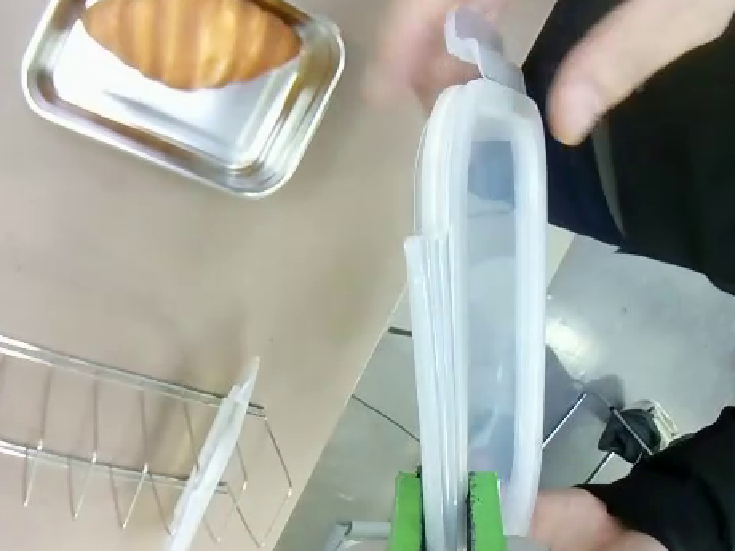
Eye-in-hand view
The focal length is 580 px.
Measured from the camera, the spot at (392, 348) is 1.64 m away.
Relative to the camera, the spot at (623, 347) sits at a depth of 2.16 m.
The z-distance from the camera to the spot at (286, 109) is 0.41 m.
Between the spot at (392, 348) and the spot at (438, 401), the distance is 1.54 m.
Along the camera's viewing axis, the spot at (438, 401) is 0.12 m out.
